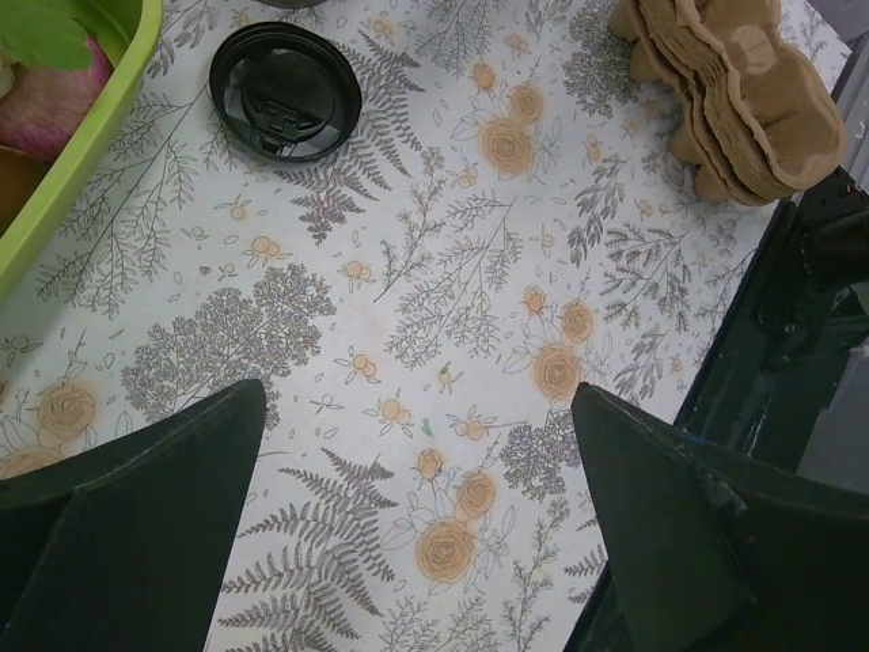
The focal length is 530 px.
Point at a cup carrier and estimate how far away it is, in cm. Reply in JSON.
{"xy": [742, 95], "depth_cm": 40.0}
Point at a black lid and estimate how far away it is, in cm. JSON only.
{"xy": [285, 93], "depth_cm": 34.2}
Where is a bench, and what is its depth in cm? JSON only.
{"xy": [448, 313], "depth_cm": 36.7}
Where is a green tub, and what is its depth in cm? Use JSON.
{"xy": [95, 122], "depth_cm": 23.5}
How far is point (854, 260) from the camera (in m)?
0.442
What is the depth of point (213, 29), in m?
0.338
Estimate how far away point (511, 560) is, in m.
0.360
